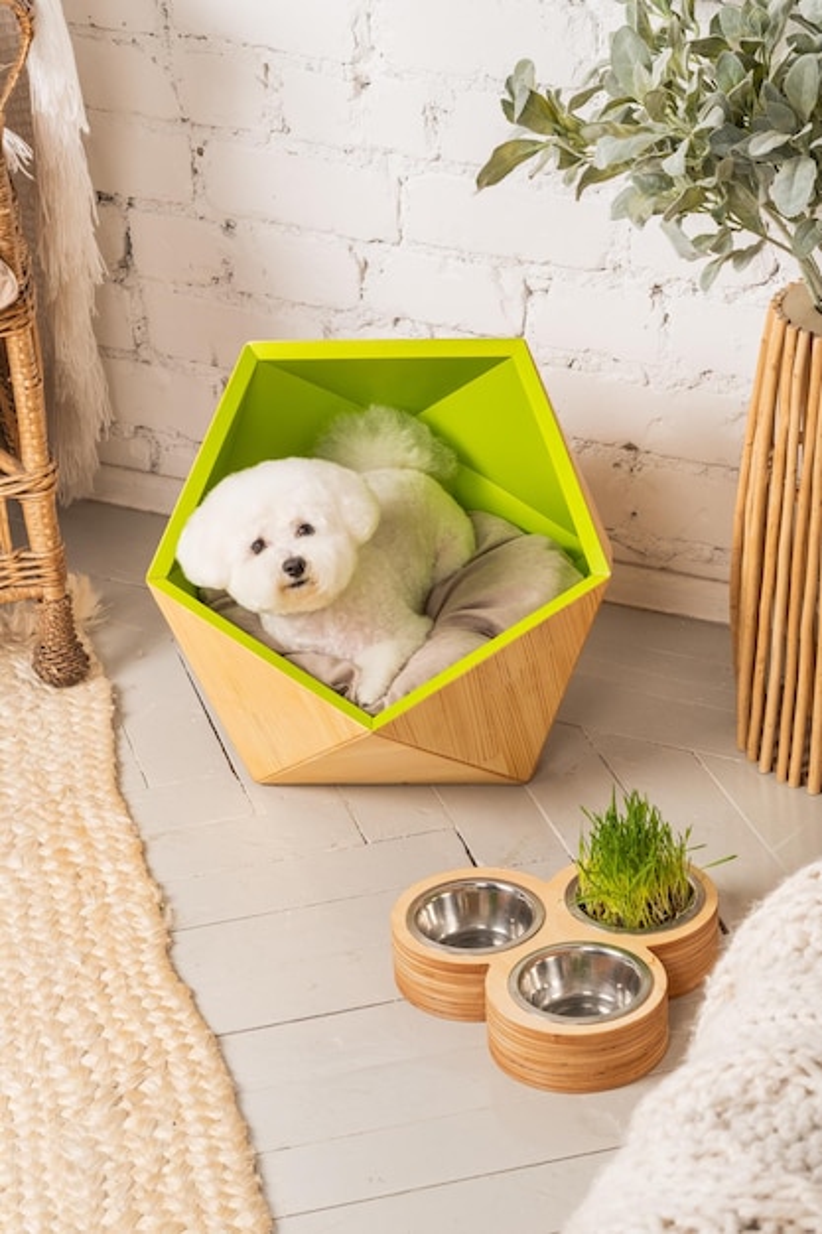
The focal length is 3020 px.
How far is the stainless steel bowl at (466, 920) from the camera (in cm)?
321.0
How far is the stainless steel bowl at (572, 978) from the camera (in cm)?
311.3
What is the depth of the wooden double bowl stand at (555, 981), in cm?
311.1
